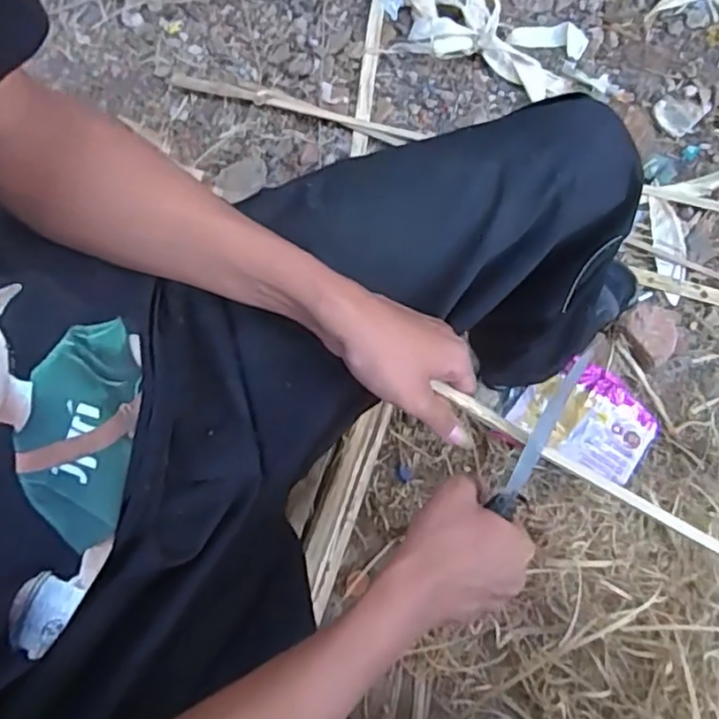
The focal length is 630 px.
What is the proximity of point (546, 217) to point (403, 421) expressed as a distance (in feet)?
1.60

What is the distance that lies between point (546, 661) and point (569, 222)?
22.06 inches

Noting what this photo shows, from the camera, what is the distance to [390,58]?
98.1 cm

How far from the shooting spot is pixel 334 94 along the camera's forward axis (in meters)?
0.98

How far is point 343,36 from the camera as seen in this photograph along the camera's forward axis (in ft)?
3.27

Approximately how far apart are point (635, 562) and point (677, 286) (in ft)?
1.25

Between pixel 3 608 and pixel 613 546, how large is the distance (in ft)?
2.17

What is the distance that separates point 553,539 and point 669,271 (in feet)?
1.37

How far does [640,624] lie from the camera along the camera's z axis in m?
0.74

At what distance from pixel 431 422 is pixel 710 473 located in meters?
0.56

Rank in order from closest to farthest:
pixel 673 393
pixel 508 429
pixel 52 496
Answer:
pixel 52 496
pixel 508 429
pixel 673 393

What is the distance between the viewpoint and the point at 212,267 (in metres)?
0.40

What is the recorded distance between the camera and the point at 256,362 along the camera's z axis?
0.45 metres

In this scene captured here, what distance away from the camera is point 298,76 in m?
1.00

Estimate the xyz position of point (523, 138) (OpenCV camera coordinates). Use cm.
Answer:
(11.6, -15.6, 41.5)

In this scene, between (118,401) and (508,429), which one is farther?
(508,429)

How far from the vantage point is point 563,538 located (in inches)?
30.54

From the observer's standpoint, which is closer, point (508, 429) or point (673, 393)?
point (508, 429)

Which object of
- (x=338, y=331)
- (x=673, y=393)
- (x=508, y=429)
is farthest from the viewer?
(x=673, y=393)

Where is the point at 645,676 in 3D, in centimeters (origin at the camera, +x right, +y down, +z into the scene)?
(33.3, 36.2, 73.7)

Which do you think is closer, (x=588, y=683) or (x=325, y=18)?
(x=588, y=683)

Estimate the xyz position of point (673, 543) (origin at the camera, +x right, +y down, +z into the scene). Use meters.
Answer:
(0.397, 0.230, 0.779)

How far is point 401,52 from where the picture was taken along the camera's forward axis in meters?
0.98
